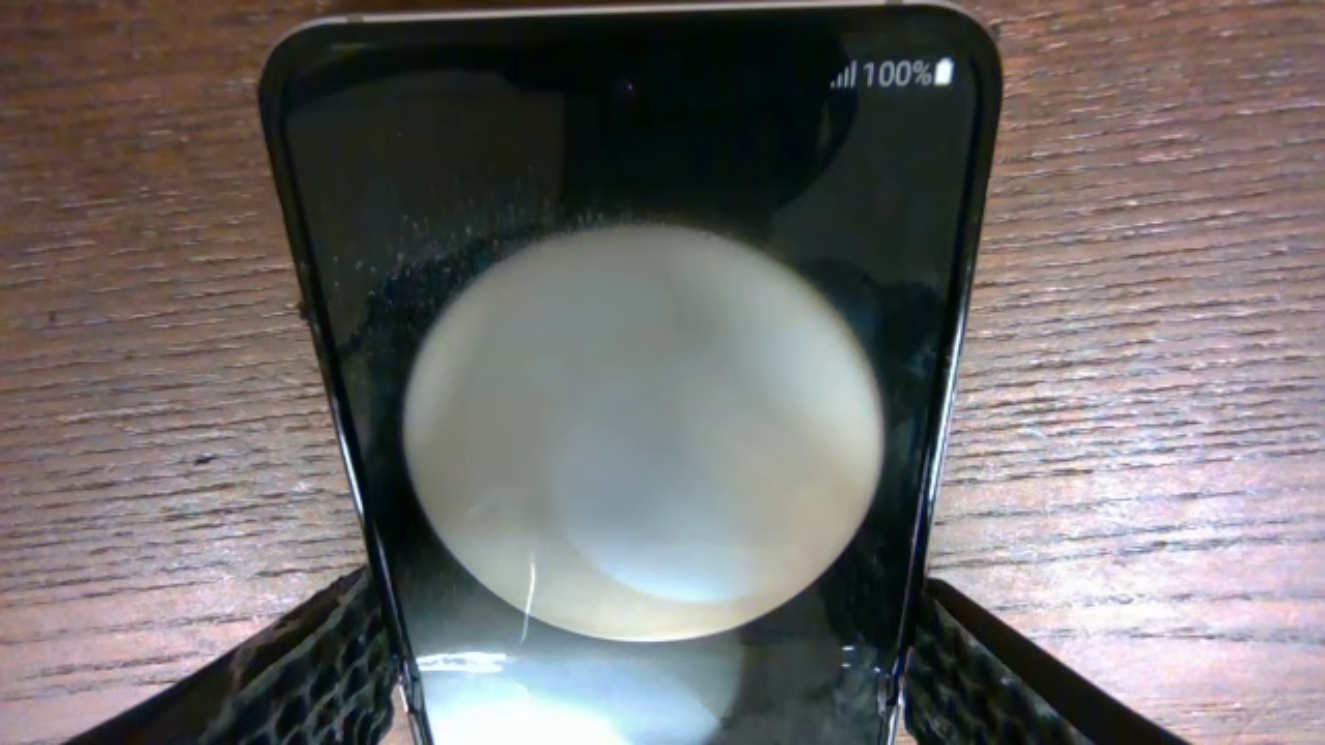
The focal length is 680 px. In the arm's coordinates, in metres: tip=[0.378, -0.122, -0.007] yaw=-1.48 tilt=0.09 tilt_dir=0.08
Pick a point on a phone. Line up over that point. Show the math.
Phone: pixel (771, 127)
Going straight down, the gripper lands at: (657, 612)
Gap right in the image ≈ 0.011 m
Gap up in the image ≈ 0.065 m
Image right, in the arm's axes = (cos(yaw), sin(yaw)) = (cos(-1.48), sin(-1.48)) = (0.091, -0.996)
Image up, in the arm's axes = (-sin(yaw), cos(yaw)) = (0.996, 0.091)
Move = gap right × image right + gap up × image up = 0.011 × (0.091, -0.996) + 0.065 × (0.996, 0.091) = (0.066, -0.005) m
New position = tip + move = (0.378, -0.122) + (0.066, -0.005) = (0.444, -0.127) m
Distance to move = √(0.066² + (-0.005)²) = 0.066 m
Lined up already (within 0.02 m)? 0.066 ≥ 0.02, so no
